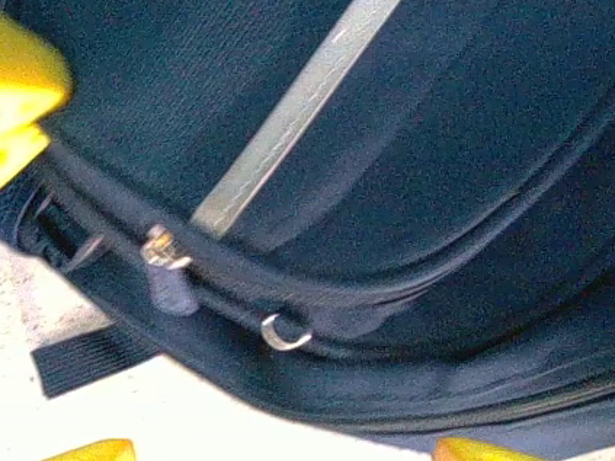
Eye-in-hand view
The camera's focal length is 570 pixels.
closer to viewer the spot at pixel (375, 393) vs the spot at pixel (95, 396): the spot at pixel (375, 393)
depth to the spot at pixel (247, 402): 0.185 m
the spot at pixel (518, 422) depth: 0.163 m
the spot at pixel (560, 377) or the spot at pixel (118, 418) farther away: the spot at pixel (118, 418)
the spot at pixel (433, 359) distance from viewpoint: 0.164 m
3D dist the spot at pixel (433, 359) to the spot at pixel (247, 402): 0.063 m
